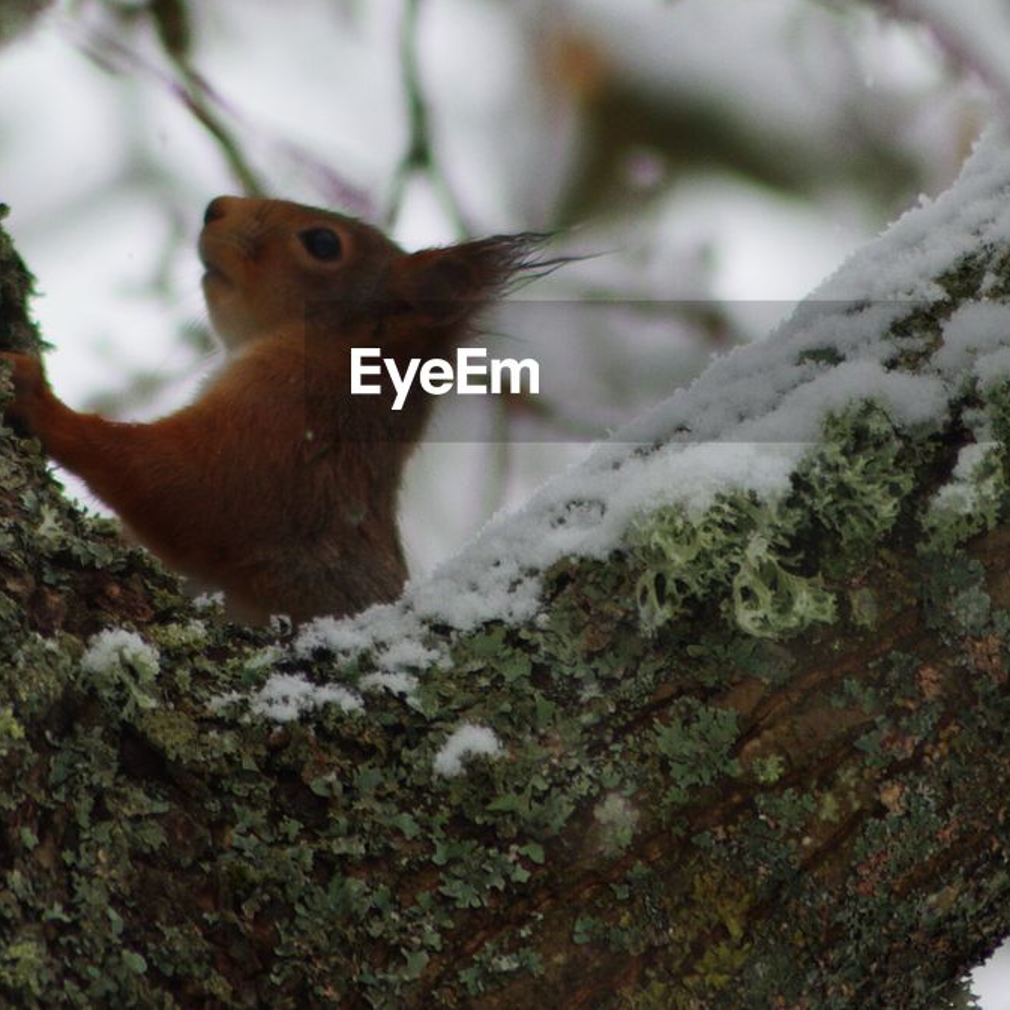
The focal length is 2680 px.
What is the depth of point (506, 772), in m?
0.42
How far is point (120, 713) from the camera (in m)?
0.42
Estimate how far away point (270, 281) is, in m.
0.66
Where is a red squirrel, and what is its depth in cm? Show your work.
Position in the image: (284, 410)
Edge pixels: (165, 560), (495, 237)
Span in pixels = sqrt((495 - 165)^2 + (560 - 237)^2) = 462 px
True span ≈ 10.5 cm
Depth = focal length * true span / span in pixels = 2680 * 10.5 / 462 = 60.9 cm
